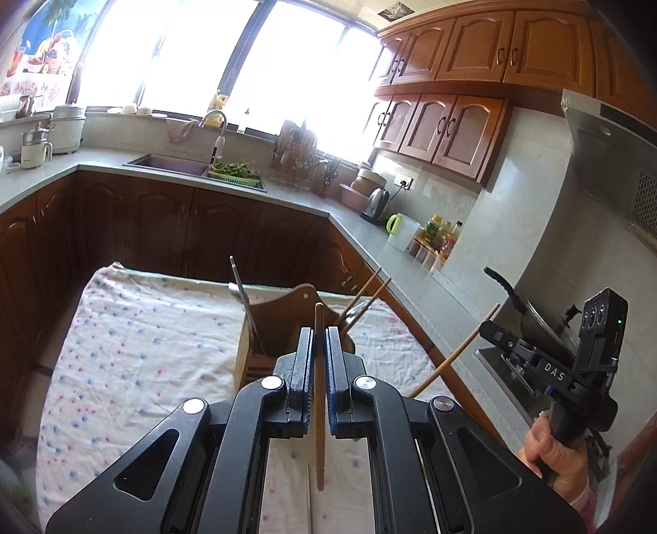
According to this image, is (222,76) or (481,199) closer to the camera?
(481,199)

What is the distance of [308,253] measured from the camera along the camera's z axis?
145.2 cm

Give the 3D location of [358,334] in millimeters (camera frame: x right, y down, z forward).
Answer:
(102, 155, 592)

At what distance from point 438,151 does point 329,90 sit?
1.125 meters

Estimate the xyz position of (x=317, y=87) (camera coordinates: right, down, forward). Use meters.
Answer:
(0.011, -1.395, 1.579)

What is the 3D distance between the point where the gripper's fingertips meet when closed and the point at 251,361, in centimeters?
19.0

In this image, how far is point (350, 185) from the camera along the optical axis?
5.858ft

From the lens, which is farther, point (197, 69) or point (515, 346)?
point (197, 69)

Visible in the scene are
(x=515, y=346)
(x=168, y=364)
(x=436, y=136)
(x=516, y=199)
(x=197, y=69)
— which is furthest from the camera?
(x=197, y=69)

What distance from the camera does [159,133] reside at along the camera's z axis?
126.3 centimetres

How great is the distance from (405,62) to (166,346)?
1750 mm

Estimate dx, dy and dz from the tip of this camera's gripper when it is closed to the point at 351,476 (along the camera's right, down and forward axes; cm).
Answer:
(5.1, 26.4, 14.4)

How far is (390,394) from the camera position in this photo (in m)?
0.069

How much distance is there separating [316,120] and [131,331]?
188.6 centimetres

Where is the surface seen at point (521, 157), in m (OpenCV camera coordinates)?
(0.787, -0.429, 0.661)

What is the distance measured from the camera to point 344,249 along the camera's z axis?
115.5cm

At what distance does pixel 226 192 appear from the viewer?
113.1 centimetres

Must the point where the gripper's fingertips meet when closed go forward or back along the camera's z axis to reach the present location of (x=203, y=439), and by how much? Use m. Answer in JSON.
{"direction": "back", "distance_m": 0.078}

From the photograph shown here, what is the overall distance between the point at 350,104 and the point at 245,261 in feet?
4.845

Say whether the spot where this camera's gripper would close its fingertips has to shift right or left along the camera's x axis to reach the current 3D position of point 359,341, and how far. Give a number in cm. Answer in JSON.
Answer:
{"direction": "right", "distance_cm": 10.1}

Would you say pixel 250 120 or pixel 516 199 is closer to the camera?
pixel 516 199

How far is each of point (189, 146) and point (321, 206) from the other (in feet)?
3.187

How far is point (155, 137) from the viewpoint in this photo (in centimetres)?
126.5

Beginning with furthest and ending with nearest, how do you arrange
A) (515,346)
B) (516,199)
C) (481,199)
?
(481,199)
(516,199)
(515,346)

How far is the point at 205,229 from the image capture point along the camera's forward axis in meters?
1.201

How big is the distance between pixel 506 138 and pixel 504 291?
62.5cm

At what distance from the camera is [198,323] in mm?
434
